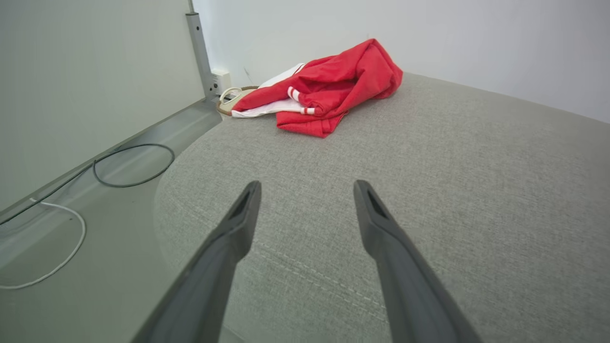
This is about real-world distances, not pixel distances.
Point (x=533, y=43) and point (x=65, y=183) are 48.3 inches apart.
The straight-line distance between point (x=377, y=88) and point (x=498, y=329) is 10.4 inches.
In this photo, of point (x=197, y=76) and point (x=377, y=88), the more distant one is point (x=197, y=76).
Looking through the camera, point (x=533, y=43) is about 17.9 inches away.
From the lens, point (x=386, y=24) is about 22.3 inches away.
